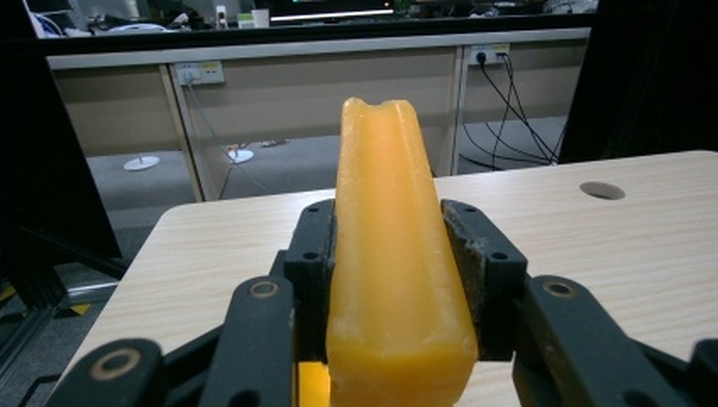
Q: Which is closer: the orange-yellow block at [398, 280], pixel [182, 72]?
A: The orange-yellow block at [398, 280] is nearer the lens.
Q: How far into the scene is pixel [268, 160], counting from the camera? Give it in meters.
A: Maybe 2.366m.
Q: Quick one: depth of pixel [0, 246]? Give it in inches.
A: I'd estimate 42.1in.
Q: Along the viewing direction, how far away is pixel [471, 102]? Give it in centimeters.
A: The camera is 160.9cm from pixel [471, 102].
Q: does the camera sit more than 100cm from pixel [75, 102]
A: yes
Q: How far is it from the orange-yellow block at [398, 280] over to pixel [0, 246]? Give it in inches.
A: That's roughly 57.3in.
